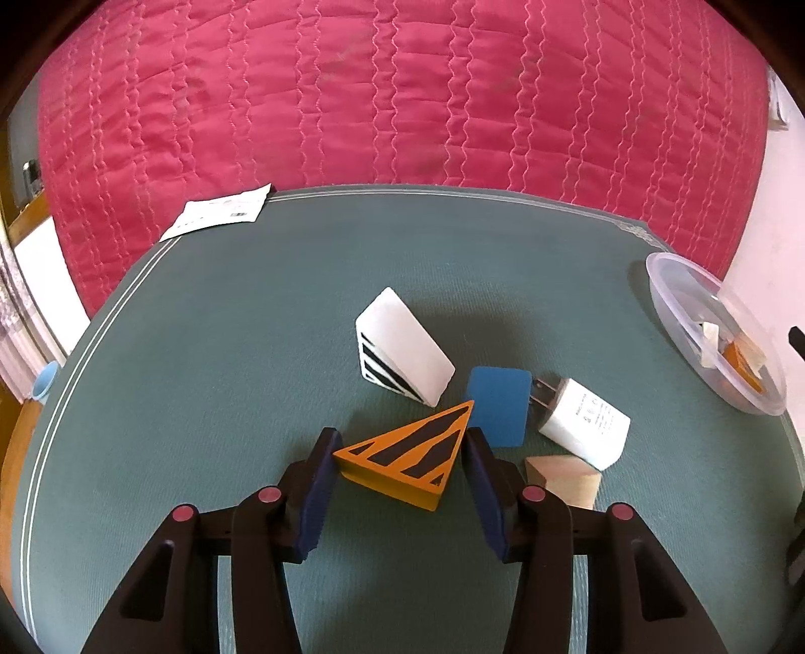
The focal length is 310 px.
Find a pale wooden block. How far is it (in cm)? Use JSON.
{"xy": [566, 475], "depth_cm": 11.1}
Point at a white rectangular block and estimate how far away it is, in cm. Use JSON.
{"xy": [401, 357], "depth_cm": 14.8}
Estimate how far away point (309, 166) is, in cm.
35.9
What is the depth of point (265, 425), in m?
0.144
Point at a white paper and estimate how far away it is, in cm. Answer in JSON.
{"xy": [241, 208], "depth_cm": 32.4}
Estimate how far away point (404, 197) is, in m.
0.352
